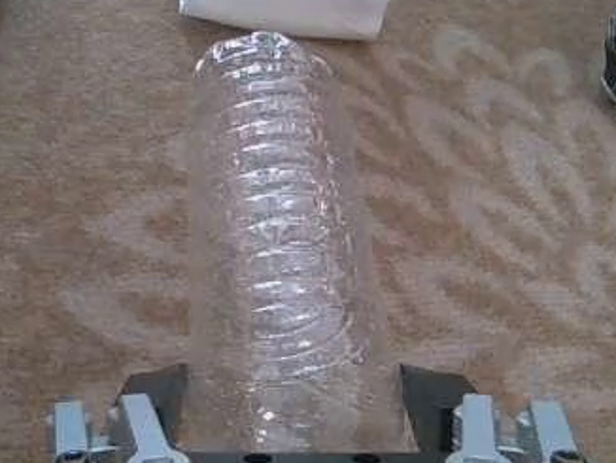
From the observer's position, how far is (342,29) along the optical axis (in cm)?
40.0

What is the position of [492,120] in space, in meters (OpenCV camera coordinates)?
(0.094, -0.058, 0.386)

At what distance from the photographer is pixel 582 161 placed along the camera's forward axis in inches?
14.85

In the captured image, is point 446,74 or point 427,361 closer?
point 427,361

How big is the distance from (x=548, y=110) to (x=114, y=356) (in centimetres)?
26.7

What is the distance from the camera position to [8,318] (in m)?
0.254

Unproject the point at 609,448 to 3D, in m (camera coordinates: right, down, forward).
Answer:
(0.106, 0.077, 0.269)

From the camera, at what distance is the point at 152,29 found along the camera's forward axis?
382 mm

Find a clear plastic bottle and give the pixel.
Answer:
[276, 235]

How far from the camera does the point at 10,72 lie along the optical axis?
33.8cm

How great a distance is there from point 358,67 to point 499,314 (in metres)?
0.161

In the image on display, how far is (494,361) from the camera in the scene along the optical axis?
0.285 metres

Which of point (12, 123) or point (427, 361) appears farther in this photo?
point (12, 123)

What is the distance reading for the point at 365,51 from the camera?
406 mm

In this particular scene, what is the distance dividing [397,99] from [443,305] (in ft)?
0.421

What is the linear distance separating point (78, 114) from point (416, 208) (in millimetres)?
158

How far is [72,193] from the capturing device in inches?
11.75

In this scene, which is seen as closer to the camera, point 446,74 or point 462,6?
point 446,74
